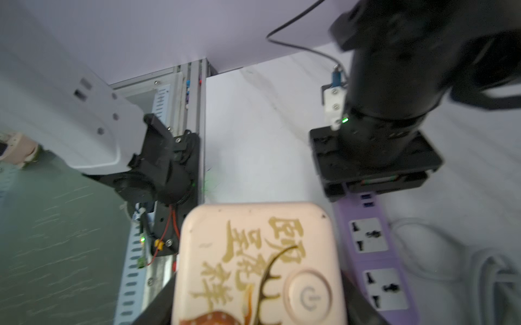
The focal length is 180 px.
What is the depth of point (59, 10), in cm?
34.9
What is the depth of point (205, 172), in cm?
32.8
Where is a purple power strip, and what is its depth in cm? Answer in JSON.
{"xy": [369, 253], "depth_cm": 19.5}
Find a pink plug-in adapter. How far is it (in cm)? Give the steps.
Pixel: (258, 264)
Endpoints: (178, 263), (338, 263)
Apparent size = 338 - 178 = 160 px
Physical size ≈ 5.3 cm
Depth = focal length · physical size / apparent size = 180 · 5.3 / 160 = 6.0 cm
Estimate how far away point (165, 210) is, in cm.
30.0
